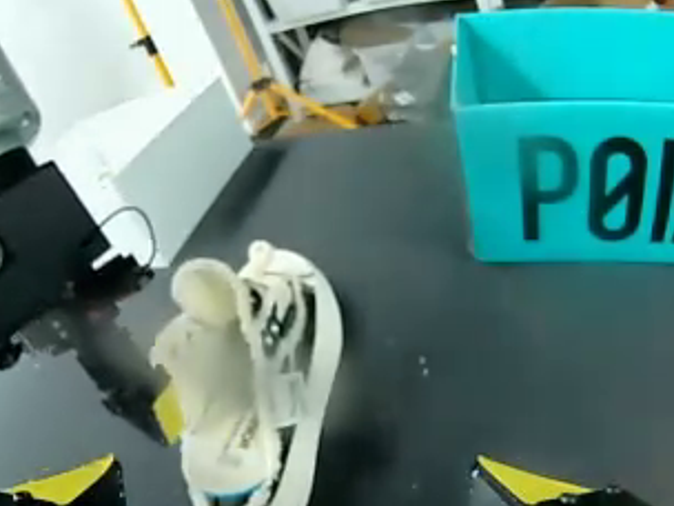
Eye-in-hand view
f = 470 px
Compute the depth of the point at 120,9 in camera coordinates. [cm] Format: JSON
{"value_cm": 175.5}
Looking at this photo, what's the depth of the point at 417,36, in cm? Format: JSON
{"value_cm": 226.9}
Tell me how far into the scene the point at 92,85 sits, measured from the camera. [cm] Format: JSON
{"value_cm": 170.1}
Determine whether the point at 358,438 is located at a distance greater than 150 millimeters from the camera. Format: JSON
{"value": true}
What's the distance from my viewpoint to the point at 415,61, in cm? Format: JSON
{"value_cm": 199.0}
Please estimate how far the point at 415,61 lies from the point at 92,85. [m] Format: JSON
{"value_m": 1.408}
